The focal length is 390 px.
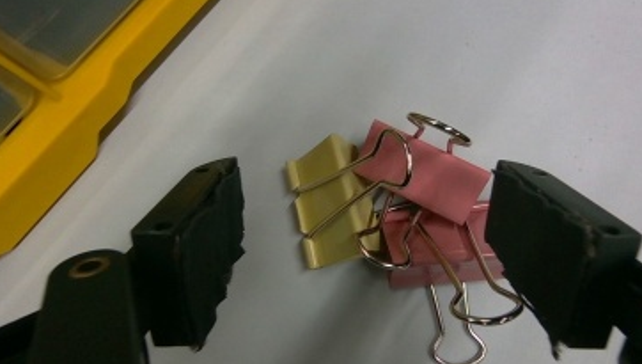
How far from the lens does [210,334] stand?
13.9 centimetres

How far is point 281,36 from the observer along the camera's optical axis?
171mm

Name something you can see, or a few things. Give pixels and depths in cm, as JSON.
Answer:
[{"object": "yellow clip", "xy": [330, 199], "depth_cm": 13.3}]

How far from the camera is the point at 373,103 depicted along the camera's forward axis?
15.8cm

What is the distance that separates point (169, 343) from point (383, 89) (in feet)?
0.404

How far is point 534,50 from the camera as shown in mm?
159

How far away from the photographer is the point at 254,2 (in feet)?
0.582

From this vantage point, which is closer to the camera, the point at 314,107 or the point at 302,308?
the point at 302,308

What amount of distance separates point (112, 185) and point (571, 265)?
159mm

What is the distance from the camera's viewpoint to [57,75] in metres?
0.140

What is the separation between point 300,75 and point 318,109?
0.71 inches

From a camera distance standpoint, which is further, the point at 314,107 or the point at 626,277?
the point at 314,107

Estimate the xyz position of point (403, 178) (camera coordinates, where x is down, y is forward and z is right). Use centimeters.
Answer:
(-0.1, 12.4, 2.7)

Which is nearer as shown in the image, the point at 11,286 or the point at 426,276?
the point at 426,276

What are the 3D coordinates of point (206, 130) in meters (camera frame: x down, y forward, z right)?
(-0.022, 0.161, -0.048)

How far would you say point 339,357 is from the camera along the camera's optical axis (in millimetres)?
133

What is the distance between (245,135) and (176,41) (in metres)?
0.059

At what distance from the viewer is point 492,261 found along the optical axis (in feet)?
0.410
